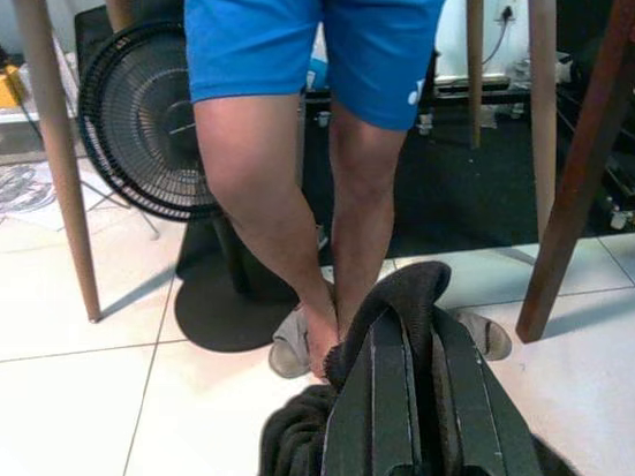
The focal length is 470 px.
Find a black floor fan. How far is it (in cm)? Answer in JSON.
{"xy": [137, 123], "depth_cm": 74.8}
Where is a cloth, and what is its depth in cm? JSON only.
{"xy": [250, 37], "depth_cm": 49.6}
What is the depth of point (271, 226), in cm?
60.8
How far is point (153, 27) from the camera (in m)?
0.716
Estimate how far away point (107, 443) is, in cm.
82.6
